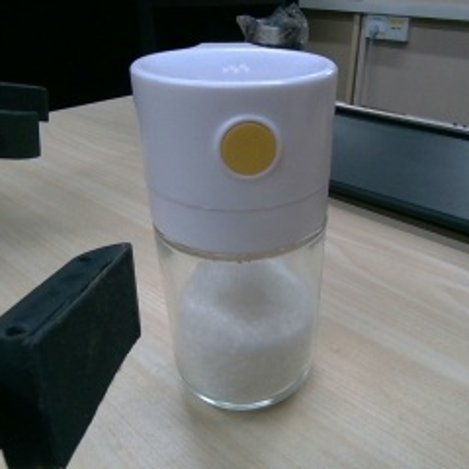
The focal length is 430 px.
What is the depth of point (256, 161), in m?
0.111
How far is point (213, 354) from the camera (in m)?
0.150
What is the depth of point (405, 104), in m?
1.719
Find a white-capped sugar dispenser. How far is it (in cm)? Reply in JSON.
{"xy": [239, 221], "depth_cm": 12.0}
